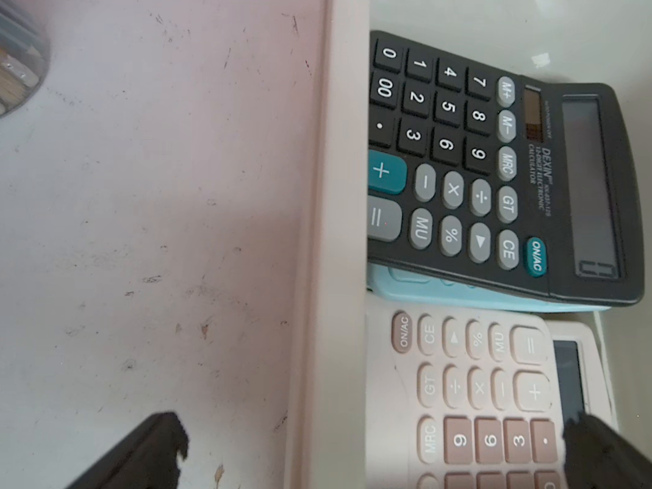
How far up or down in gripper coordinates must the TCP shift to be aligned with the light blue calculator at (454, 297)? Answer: 0.044m down.
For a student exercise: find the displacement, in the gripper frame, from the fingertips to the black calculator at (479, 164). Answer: 0.054m to the right; 0.014m up; 0.127m forward.
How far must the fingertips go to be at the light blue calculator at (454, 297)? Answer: About 0.121m.
